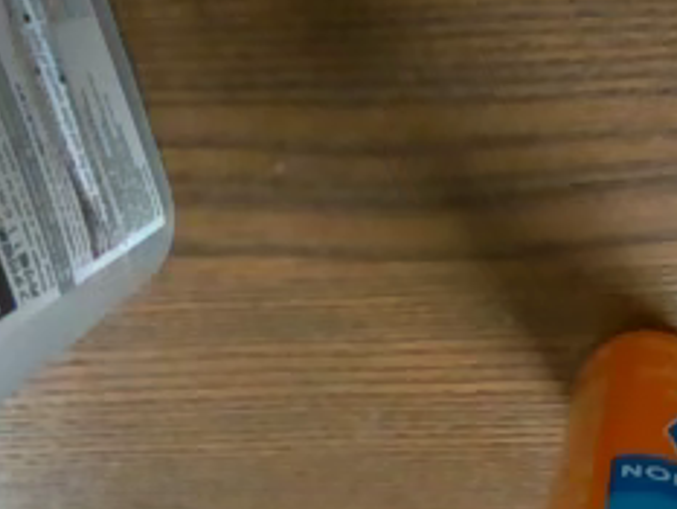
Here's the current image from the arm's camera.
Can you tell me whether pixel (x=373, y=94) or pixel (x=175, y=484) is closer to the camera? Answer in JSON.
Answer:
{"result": "pixel (x=373, y=94)"}
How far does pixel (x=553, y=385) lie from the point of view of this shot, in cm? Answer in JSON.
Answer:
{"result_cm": 17.9}
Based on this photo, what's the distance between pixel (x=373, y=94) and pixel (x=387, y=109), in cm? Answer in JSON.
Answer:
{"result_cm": 0.3}
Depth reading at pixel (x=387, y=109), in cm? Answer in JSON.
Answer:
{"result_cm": 17.2}
